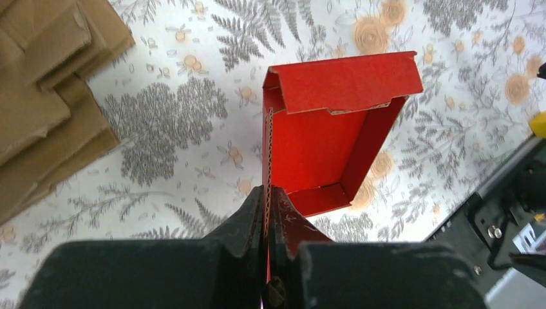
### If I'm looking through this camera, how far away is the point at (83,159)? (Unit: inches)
8.4

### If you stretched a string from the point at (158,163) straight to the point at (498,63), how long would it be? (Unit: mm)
424

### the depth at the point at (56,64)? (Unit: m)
0.183

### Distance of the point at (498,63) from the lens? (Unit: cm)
34.9

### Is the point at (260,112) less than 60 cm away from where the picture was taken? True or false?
true

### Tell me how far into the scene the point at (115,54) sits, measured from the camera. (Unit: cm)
22.7

